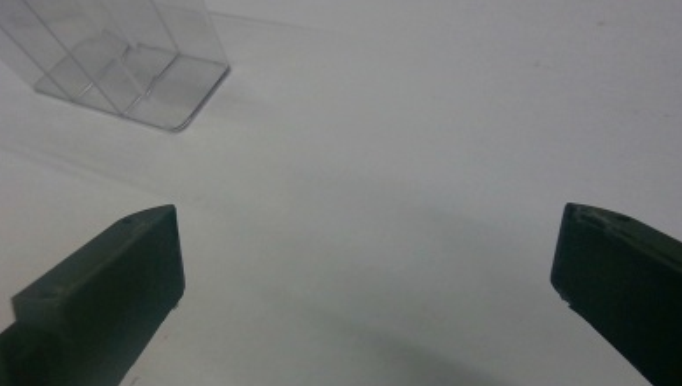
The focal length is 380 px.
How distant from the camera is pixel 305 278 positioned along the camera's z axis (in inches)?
6.16

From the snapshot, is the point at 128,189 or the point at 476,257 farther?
the point at 128,189

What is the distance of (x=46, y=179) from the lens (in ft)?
0.66

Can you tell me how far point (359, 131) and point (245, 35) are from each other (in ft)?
0.38

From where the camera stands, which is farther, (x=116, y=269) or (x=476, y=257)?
(x=476, y=257)

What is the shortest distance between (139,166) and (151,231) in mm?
143

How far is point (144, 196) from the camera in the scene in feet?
0.61

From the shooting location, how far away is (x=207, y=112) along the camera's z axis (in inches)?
8.43

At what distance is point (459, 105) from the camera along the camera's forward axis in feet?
0.65

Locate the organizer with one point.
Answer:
[126, 63]

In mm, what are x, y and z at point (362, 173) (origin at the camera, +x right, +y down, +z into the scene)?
(10, -9, 181)

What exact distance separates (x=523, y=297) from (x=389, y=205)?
0.06 m

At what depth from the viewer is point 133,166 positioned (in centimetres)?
19.8

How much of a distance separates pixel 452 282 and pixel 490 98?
0.333 ft

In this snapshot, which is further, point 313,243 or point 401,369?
point 313,243

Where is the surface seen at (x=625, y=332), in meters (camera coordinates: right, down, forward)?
(0.054, 0.027, 0.074)

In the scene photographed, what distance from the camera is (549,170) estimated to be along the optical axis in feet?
0.56

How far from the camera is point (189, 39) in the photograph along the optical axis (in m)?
0.22
